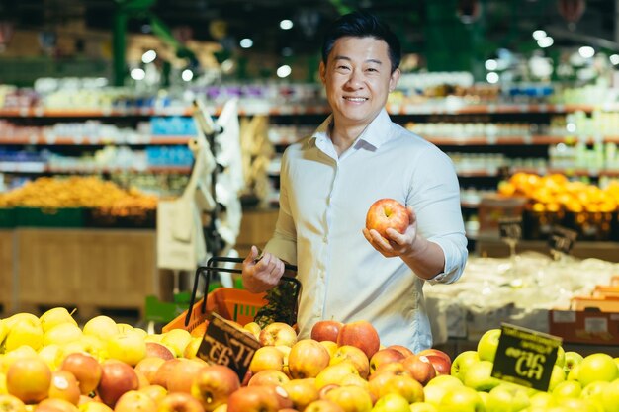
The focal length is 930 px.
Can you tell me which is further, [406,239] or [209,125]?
[209,125]

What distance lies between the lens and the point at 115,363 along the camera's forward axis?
6.51ft

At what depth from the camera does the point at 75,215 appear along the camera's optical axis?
8.31 meters

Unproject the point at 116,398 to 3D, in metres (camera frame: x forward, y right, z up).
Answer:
(1.95, -0.40, -0.40)

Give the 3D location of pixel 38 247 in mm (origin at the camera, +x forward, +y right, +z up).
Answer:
(8312, -2419, -370)

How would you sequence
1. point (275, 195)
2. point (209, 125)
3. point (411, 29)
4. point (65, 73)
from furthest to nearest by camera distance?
point (411, 29) > point (65, 73) > point (275, 195) > point (209, 125)

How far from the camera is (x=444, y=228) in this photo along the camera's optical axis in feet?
8.21

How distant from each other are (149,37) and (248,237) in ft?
46.1

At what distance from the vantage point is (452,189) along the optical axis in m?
2.60

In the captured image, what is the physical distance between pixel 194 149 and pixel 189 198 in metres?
0.33

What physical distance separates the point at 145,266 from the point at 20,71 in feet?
37.6

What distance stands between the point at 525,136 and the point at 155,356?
843 centimetres

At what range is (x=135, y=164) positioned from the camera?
1150 cm

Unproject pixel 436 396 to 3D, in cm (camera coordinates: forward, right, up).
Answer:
(195, 27, -40)

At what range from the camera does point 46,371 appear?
184 centimetres

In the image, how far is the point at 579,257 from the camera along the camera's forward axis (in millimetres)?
6160

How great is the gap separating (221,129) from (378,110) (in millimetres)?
3517

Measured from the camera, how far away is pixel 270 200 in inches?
426

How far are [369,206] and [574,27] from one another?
22588mm

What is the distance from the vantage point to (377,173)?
2.66 metres

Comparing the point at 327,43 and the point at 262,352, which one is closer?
the point at 262,352

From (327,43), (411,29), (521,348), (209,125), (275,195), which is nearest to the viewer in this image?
(521,348)
